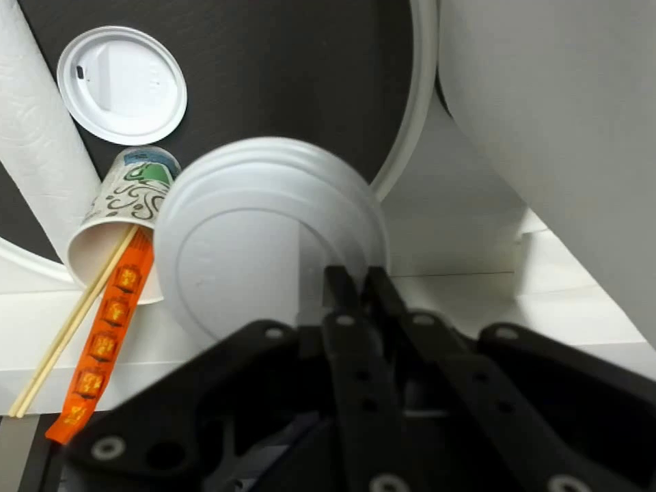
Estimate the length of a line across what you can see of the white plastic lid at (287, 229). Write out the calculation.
True size ≈ 8.2 cm
Edges: (155, 258), (380, 210)
Size in the image = √((380 - 155)² + (258 - 210)²) = 230 px
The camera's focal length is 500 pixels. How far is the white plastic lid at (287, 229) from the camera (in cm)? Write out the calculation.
Depth = focal length × true size / size in the image = 500 × 8.2 / 230 = 17.8 cm
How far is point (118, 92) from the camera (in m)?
0.384
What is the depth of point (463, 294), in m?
0.563
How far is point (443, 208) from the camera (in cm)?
50.7
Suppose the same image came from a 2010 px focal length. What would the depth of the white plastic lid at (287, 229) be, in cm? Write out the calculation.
Depth = focal length × true size / size in the image = 2010 × 8.2 / 230 = 71.7 cm
